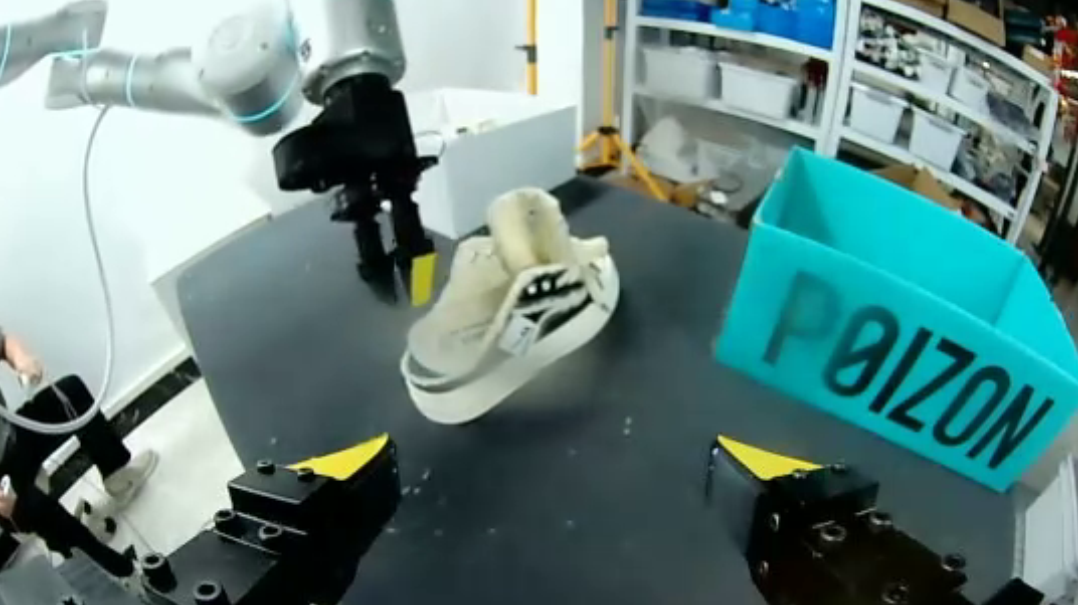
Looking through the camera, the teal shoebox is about 26.2 cm away.
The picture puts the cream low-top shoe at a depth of 34.3 cm.
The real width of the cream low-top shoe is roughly 12.5 cm.
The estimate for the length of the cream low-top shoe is 20.6 cm.
